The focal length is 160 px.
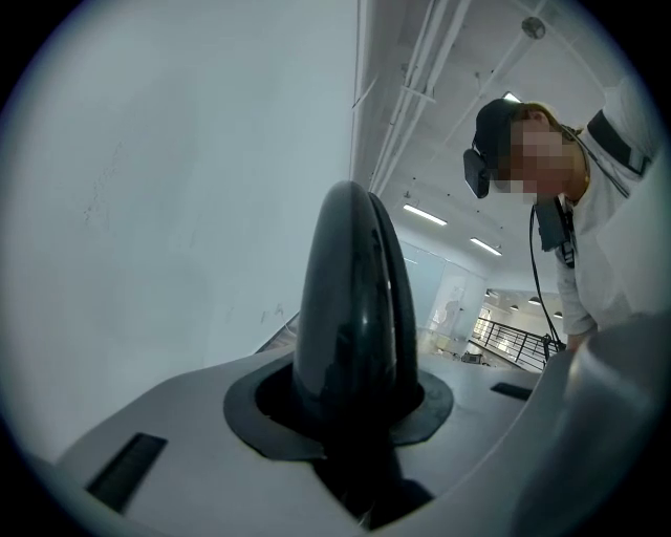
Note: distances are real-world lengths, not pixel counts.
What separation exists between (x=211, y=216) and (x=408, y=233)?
4.952 metres

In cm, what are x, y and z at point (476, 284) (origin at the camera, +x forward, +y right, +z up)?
(431.5, 482.5, -61.0)

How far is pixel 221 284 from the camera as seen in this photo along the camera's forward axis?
1.486ft

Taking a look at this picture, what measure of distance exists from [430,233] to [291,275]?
507.9 cm

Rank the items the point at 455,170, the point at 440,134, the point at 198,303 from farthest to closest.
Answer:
the point at 455,170
the point at 440,134
the point at 198,303

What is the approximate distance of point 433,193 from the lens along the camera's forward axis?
3.568 metres

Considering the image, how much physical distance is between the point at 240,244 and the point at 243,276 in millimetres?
145

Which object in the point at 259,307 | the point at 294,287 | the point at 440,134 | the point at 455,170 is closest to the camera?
the point at 259,307

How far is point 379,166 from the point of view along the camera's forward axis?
2271 mm

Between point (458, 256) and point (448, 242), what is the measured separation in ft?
1.950

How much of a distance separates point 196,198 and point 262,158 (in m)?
0.254

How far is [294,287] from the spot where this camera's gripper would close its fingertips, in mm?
1344

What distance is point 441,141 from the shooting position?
213.2 centimetres

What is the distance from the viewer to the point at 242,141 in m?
0.310

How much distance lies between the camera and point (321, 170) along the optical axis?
0.959 m

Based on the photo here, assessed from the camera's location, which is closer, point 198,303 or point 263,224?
point 198,303

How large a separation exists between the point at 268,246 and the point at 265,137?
44.5cm

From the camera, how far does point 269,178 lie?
0.501 meters

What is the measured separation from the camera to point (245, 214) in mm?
457

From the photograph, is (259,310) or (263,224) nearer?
(263,224)

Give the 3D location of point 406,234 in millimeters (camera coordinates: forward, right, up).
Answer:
(4468, 2143, 982)

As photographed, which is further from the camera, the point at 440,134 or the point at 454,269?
the point at 454,269

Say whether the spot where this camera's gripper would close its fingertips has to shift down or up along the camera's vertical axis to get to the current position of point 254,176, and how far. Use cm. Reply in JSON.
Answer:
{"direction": "up", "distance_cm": 33.4}

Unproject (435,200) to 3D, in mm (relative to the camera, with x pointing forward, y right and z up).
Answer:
(3772, 2793, 1841)

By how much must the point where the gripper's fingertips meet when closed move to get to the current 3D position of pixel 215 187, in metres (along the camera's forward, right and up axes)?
(0.193, -0.296, 0.246)

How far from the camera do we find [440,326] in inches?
173.76

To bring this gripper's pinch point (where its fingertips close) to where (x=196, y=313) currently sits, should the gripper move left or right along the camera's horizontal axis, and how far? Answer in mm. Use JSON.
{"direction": "left", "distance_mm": 411}
